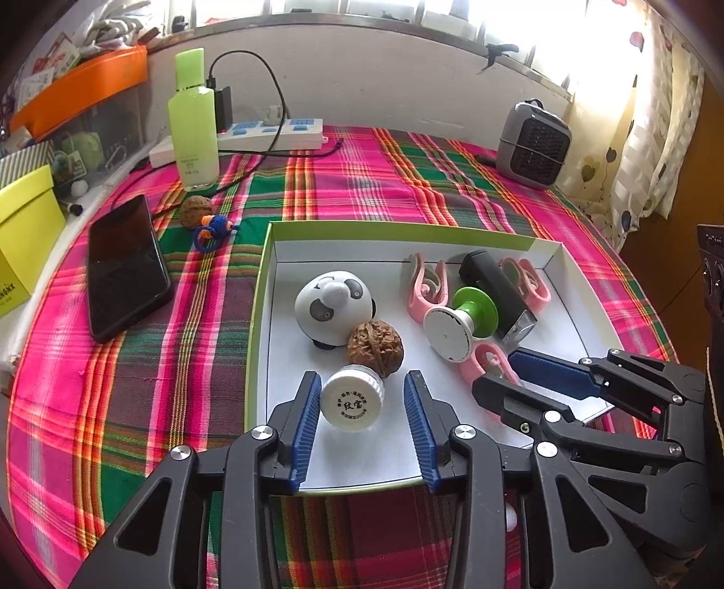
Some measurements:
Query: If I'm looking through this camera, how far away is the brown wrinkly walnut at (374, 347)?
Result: Somewhere near 5.1 inches.
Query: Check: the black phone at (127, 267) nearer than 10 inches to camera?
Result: yes
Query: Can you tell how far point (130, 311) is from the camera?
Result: Approximately 5.4 inches.
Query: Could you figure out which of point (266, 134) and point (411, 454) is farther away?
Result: Point (266, 134) is the farther one.
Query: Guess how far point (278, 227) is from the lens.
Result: Maybe 6.3 inches.
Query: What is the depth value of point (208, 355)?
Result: Roughly 5.4 inches from the viewpoint.
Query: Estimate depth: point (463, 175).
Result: 13.0 inches or so.
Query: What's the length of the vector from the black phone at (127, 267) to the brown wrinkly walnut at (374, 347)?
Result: roughly 7.6 inches
